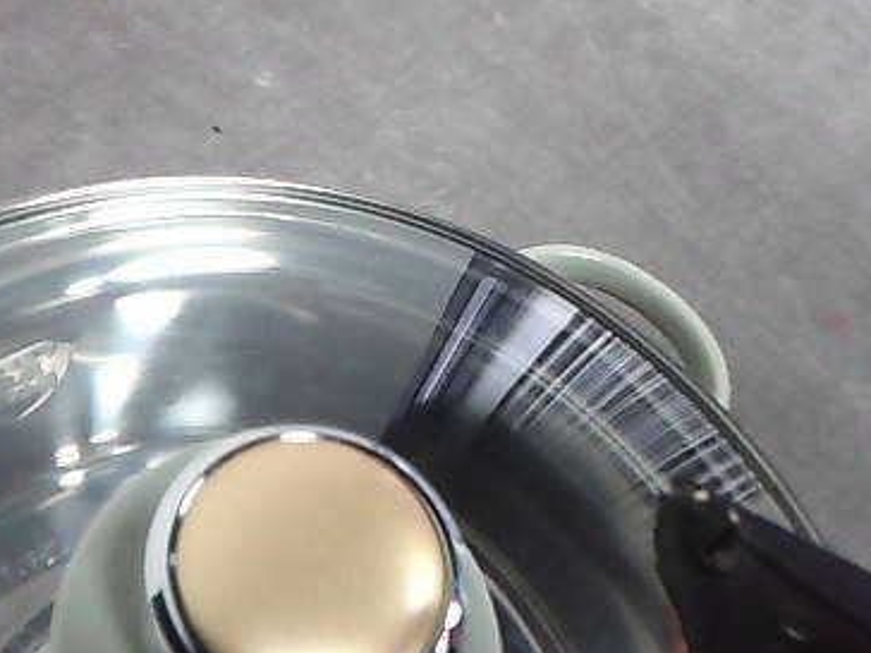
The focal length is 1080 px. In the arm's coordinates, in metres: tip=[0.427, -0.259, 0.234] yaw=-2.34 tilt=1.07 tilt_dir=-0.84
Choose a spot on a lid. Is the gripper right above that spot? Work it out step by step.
Lid: pixel (58, 352)
Spot straight below the gripper: (279, 592)
Offset right in the image ≈ -0.044 m
Offset up in the image ≈ 0.086 m
Image right, in the arm's axes = (cos(yaw), sin(yaw)) = (cos(-2.34), sin(-2.34)) = (-0.696, -0.718)
Image up, in the arm's axes = (-sin(yaw), cos(yaw)) = (0.718, -0.696)
Move = offset right × image right + offset up × image up = -0.044 × (-0.696, -0.718) + 0.086 × (0.718, -0.696) = (0.092, -0.028) m
New position = tip + move = (0.427, -0.259) + (0.092, -0.028) = (0.519, -0.287) m
Distance to move = √(0.092² + (-0.028)²) = 0.096 m
Lined up (within 0.02 m)? 0.096 ≥ 0.02, so no
